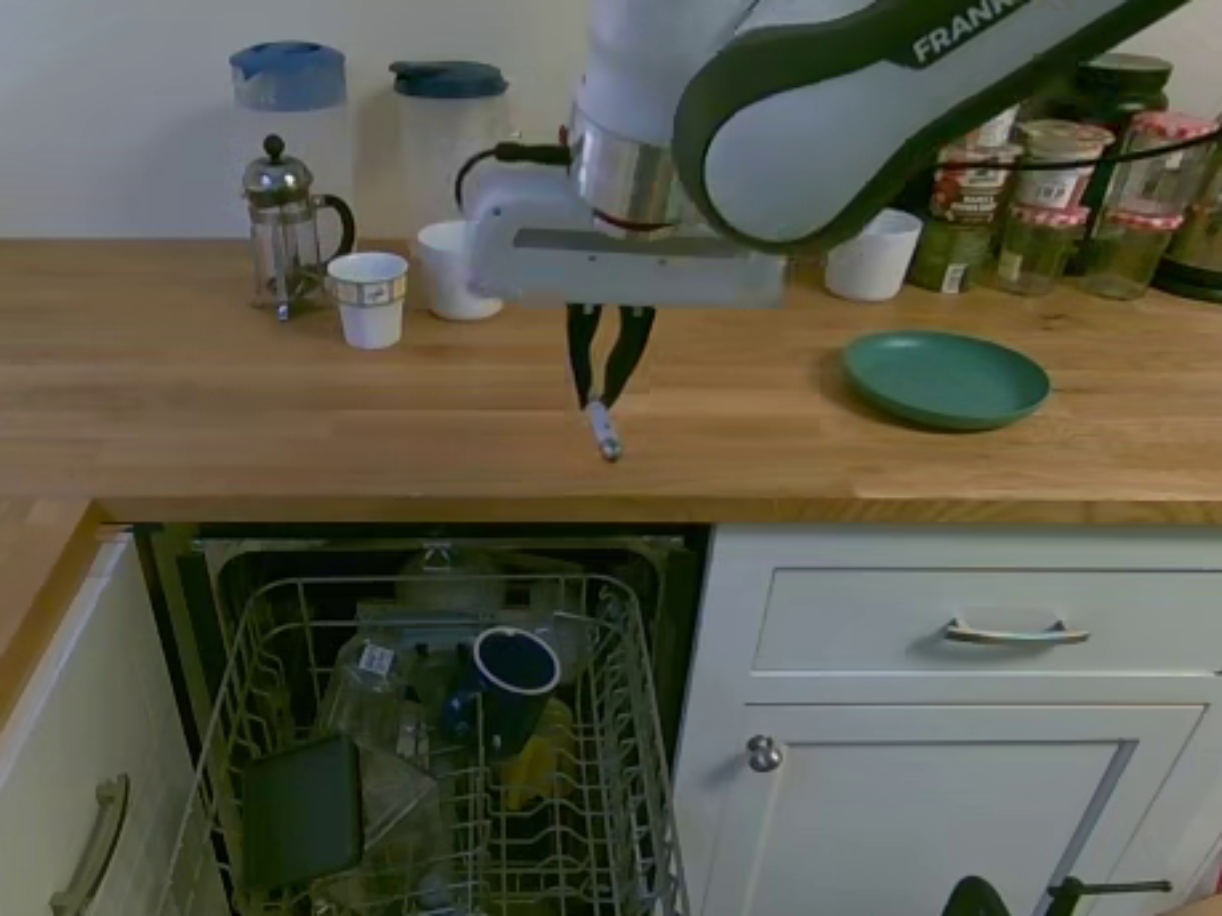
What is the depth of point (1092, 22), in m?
0.387
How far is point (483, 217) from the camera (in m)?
0.626
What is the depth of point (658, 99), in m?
0.544
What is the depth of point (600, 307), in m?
0.687
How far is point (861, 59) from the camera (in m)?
0.419
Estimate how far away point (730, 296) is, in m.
0.671
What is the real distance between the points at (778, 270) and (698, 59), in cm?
16.1
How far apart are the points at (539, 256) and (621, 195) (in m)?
0.074
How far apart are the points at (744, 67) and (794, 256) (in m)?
0.088
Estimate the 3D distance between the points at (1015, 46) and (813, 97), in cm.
7.4
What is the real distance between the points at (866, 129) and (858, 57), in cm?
2.8
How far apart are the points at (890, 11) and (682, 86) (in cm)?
14.4
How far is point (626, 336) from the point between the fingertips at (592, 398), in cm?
6.9
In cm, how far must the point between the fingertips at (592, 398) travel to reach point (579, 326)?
7.7
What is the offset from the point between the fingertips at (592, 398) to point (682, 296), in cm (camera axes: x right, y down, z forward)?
4.8, -4.6, -9.5
